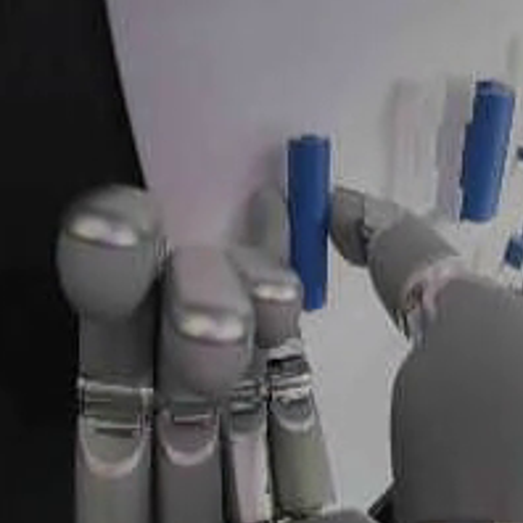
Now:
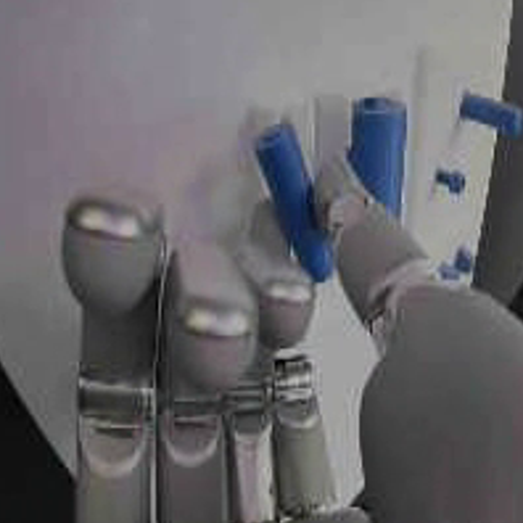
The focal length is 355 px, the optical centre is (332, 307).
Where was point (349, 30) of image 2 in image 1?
[465, 18]
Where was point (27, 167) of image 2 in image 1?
[215, 104]
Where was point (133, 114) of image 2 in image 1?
[308, 71]
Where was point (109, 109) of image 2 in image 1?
[290, 63]
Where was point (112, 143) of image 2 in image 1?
[289, 94]
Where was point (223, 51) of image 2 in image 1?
[377, 26]
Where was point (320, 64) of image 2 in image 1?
[444, 46]
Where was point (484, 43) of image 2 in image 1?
out of view
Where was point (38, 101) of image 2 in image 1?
[231, 45]
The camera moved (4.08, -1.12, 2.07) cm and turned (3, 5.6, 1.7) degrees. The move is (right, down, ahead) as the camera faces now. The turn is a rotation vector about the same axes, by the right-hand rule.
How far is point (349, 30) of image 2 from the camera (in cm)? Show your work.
Same point in image 1: (465, 18)
Lens distortion: too large to triangulate
Depth by eye ≈ 14.1 cm
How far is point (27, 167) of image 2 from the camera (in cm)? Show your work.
Same point in image 1: (215, 104)
Lens distortion: too large to triangulate
Depth by eye ≈ 7.6 cm
